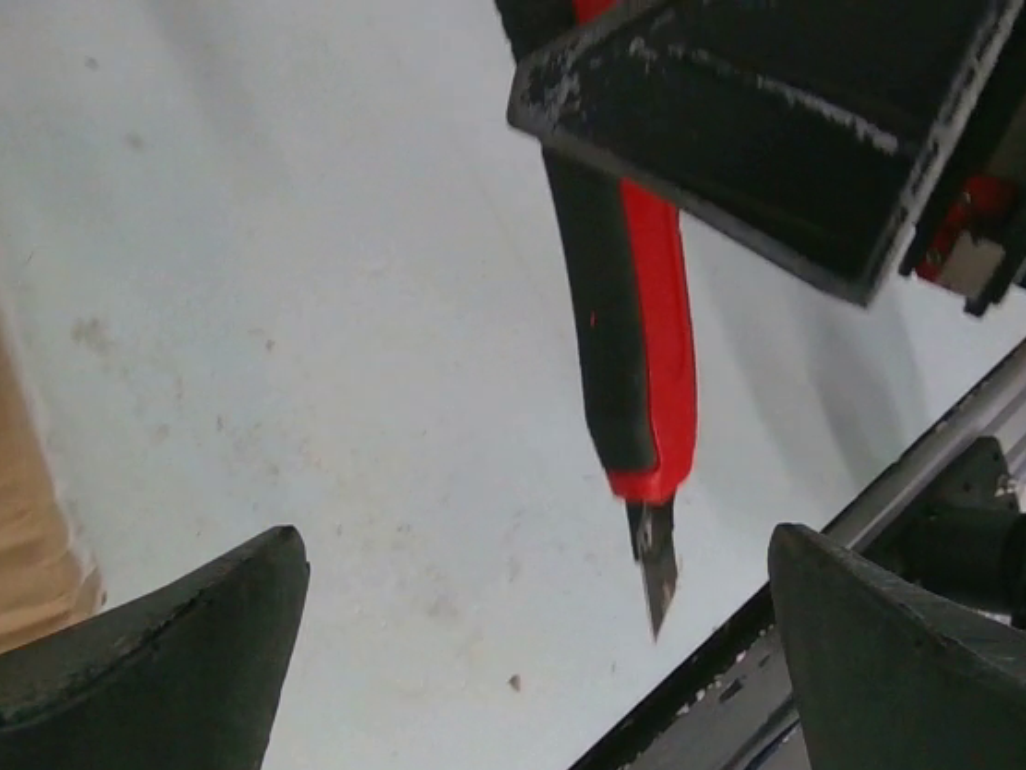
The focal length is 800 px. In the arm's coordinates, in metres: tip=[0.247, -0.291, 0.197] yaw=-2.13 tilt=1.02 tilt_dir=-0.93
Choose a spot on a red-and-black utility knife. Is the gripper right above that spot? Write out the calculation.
Red-and-black utility knife: pixel (620, 239)
Spot straight below the gripper: (291, 504)
Offset right in the picture ≈ 0.023 m
Offset up in the picture ≈ 0.061 m
Picture right, in the arm's axes = (cos(yaw), sin(yaw)) = (cos(-2.13), sin(-2.13)) = (-0.531, -0.848)
Picture up, in the arm's axes = (-sin(yaw), cos(yaw)) = (0.848, -0.531)
Move = offset right * picture right + offset up * picture up = 0.023 * (-0.531, -0.848) + 0.061 * (0.848, -0.531) = (0.040, -0.052) m
Goal = tip + move = (0.247, -0.291) + (0.040, -0.052) = (0.287, -0.343) m
Distance to move = sqrt(0.040^2 + (-0.052)^2) = 0.066 m
Lined up (within 0.02 m)? 0.066 >= 0.02, so no
